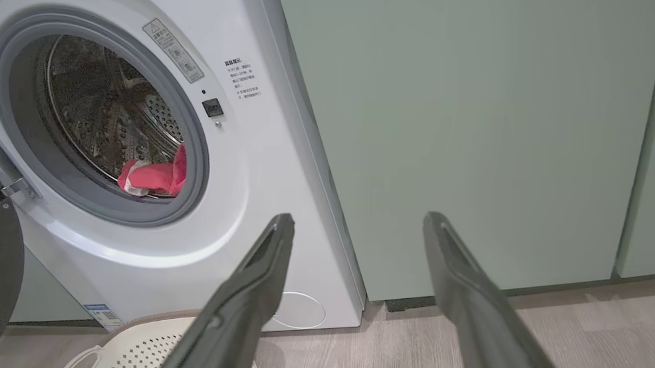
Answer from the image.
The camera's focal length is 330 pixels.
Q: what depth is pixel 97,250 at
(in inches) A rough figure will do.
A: 26 inches
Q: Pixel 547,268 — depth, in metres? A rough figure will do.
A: 0.51 metres
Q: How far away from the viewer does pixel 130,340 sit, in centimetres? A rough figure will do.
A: 66 centimetres
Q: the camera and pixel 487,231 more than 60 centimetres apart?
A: no
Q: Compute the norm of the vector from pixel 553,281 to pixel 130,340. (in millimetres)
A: 811 millimetres
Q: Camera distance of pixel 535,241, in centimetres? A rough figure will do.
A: 49 centimetres
